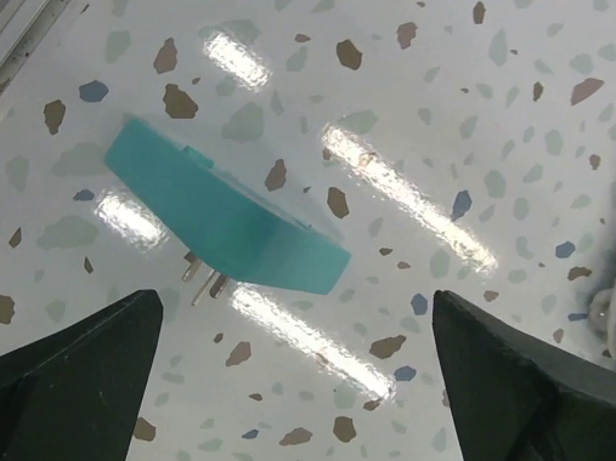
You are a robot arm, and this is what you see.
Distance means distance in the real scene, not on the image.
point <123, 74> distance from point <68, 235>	4.0 inches
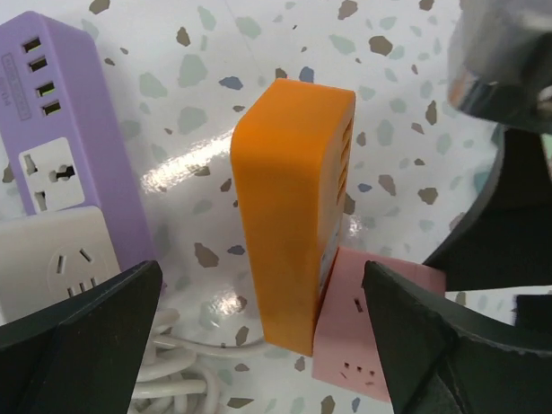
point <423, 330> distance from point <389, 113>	8.8 inches
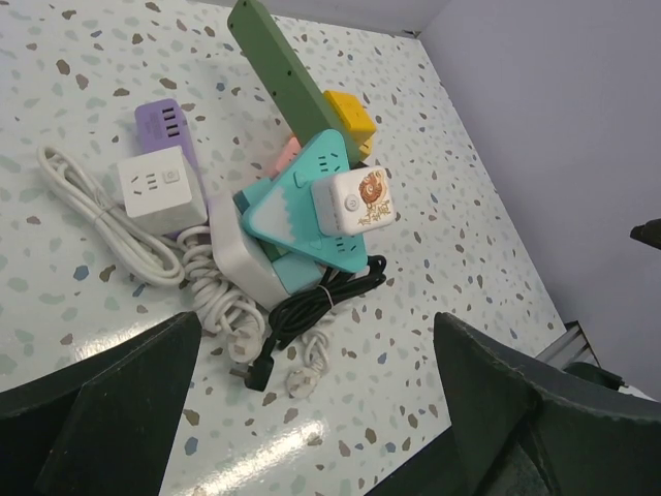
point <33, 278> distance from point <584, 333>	35.7 inches
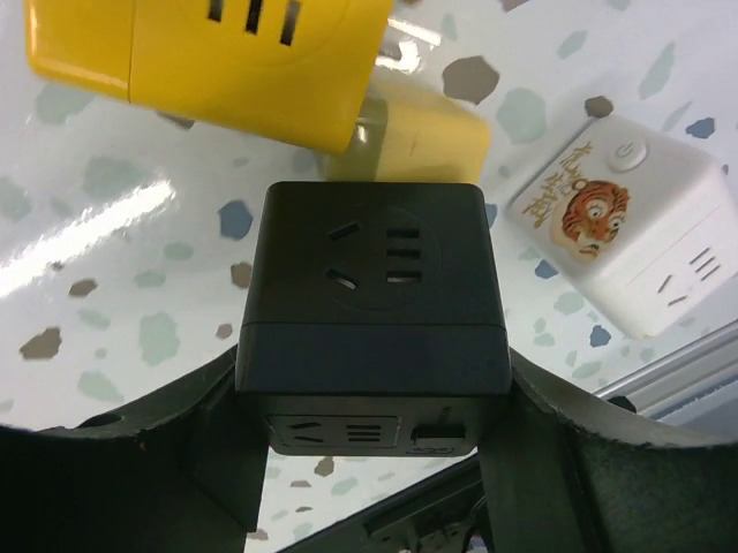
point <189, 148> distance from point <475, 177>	3.6 inches
